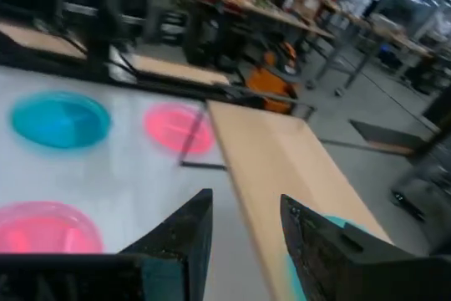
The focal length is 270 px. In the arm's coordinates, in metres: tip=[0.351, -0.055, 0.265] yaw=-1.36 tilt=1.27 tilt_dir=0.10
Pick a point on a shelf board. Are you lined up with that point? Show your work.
Shelf board: pixel (283, 167)
Going straight down, the gripper lands: below the picture
Gap right in the picture ≈ 0.130 m
Gap up in the picture ≈ 0.198 m
Picture right, in the arm's axes = (cos(yaw), sin(yaw)) = (cos(-1.36), sin(-1.36)) = (0.209, -0.978)
Picture up, in the arm's axes = (-sin(yaw), cos(yaw)) = (0.978, 0.209)
Move = gap right · picture right + gap up · picture up = 0.130 · (0.209, -0.978) + 0.198 · (0.978, 0.209) = (0.221, -0.086) m
New position = tip + move = (0.351, -0.055) + (0.221, -0.086) = (0.572, -0.141) m
Distance to move = √(0.221² + (-0.086)²) = 0.237 m
Lined up (within 0.02 m)? 0.237 ≥ 0.02, so no
